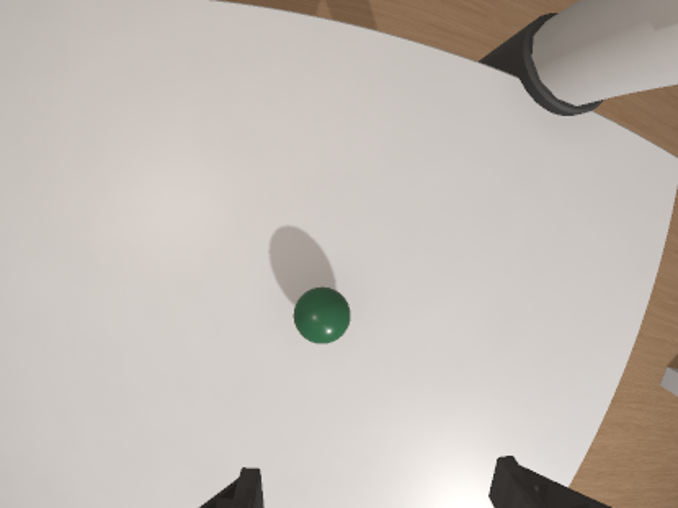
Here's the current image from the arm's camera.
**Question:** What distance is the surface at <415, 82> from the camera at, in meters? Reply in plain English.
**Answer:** Looking through the camera, the surface at <415, 82> is about 0.319 meters away.

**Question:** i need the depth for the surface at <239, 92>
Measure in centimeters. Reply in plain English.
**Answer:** The surface at <239, 92> sits 31.3 centimeters from the camera.

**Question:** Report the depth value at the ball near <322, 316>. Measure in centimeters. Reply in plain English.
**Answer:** The depth of the ball near <322, 316> is 29.9 centimeters.

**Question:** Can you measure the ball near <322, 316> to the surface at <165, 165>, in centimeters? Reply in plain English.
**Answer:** distance from the ball near <322, 316> to the surface at <165, 165> is roughly 17.0 centimeters

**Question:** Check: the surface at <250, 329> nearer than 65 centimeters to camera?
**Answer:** Yes

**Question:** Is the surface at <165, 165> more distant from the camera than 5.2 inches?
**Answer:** Yes

